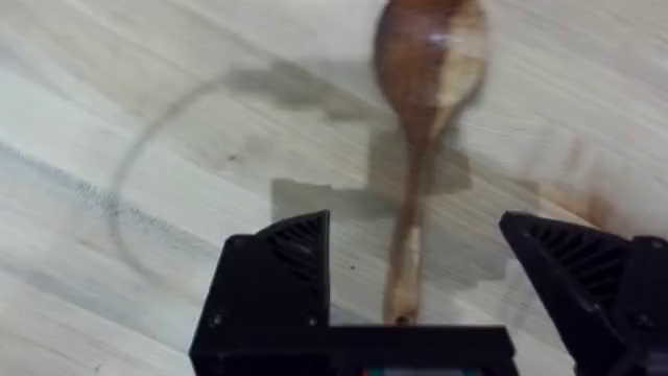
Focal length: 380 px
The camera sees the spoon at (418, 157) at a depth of 0.256 m.
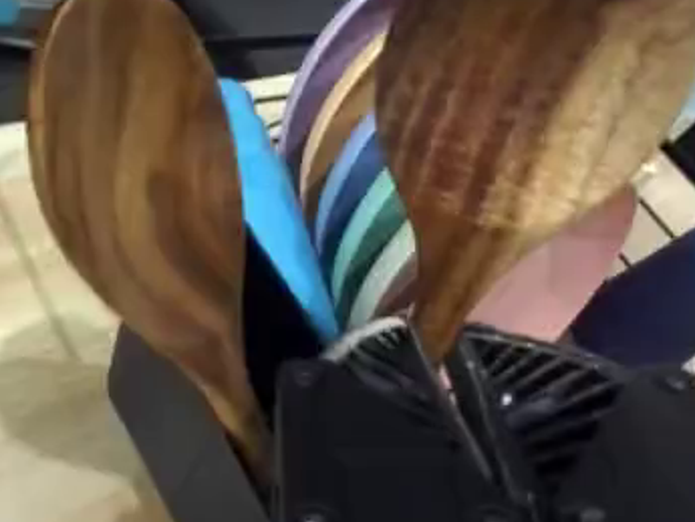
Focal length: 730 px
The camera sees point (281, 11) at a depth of 1.395 m.
